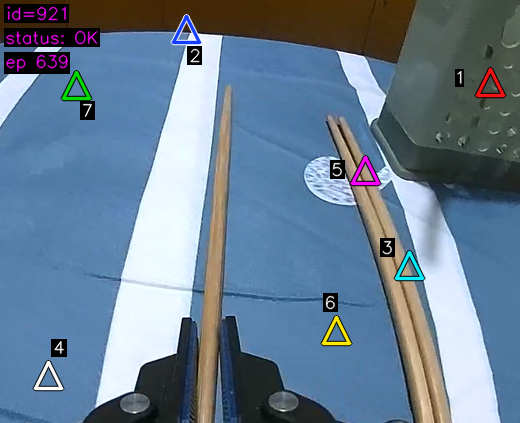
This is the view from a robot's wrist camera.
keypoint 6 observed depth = 136 millimeters
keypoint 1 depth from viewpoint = 163 millimeters
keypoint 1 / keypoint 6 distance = 149 millimeters
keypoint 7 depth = 222 millimeters
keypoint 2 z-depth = 1229 millimeters
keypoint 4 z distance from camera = 103 millimeters
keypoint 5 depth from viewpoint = 198 millimeters
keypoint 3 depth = 158 millimeters
